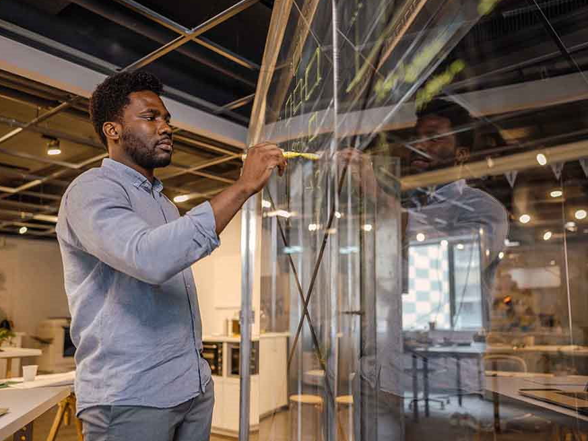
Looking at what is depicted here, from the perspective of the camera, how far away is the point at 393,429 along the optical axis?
2447 mm

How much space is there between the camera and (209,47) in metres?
3.73

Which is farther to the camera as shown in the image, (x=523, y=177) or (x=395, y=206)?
(x=523, y=177)

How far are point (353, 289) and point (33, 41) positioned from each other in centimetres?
327

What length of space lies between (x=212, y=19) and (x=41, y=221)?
8.31 m

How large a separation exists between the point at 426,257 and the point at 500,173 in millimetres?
2254

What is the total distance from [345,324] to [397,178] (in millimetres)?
1572

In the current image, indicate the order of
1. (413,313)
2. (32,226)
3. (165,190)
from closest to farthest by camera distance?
(413,313)
(165,190)
(32,226)

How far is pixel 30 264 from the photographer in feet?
39.2

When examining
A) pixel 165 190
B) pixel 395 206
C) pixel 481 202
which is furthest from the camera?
pixel 165 190

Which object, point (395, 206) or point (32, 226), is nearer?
point (395, 206)

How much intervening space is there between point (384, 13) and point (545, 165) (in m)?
6.63

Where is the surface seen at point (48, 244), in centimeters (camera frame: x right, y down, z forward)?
(-569, 56, 1232)

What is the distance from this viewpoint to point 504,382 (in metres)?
1.82

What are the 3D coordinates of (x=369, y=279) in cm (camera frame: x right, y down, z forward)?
(30, 23, 202)

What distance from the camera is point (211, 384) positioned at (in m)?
1.21

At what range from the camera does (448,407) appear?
551 cm

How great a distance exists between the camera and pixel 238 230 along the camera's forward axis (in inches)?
271

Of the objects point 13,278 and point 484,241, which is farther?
point 13,278

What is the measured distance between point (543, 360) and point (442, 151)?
12.3ft

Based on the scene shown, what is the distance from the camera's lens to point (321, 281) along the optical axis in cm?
135

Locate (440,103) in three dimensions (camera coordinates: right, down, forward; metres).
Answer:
(1.58, -1.26, 5.46)

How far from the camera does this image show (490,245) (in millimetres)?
3906
